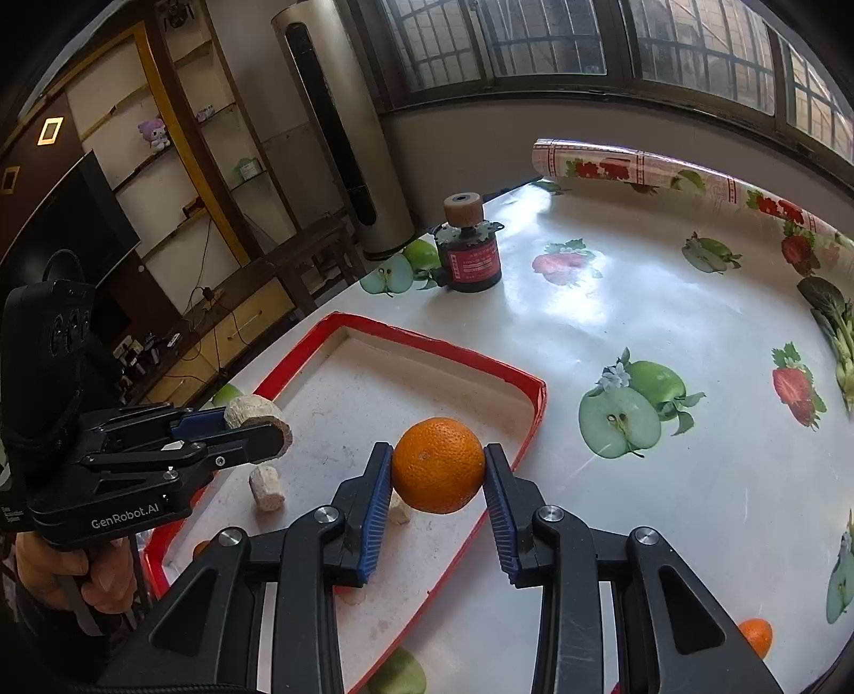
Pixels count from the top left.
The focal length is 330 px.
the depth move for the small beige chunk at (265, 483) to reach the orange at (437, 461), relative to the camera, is closer
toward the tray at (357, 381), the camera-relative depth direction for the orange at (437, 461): farther
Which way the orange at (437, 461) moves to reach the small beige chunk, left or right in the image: left.
